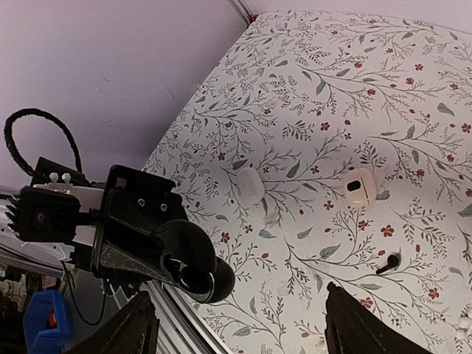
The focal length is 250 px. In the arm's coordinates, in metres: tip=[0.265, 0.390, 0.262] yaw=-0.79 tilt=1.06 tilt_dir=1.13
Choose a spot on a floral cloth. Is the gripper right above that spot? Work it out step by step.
Floral cloth: pixel (318, 95)
Going straight down, the gripper lands at: (343, 296)
Gap right in the picture ≈ 0.027 m (measured parallel to the ground, though from here the point appears left of the landing spot)
Gap up in the picture ≈ 0.336 m
Picture right, in the arm's axes = (cos(yaw), sin(yaw)) = (cos(-0.79), sin(-0.79)) = (0.704, -0.710)
Picture up, in the arm's axes = (-sin(yaw), cos(yaw)) = (0.710, 0.704)
Move = gap right · picture right + gap up · picture up = 0.027 · (0.704, -0.710) + 0.336 · (0.710, 0.704) = (0.258, 0.217) m
Target = tip + move = (0.265, 0.390) + (0.258, 0.217) = (0.523, 0.607) m
Length of the move = √(0.258² + 0.217²) = 0.337 m
Lined up (within 0.02 m)? 0.337 ≥ 0.02, so no
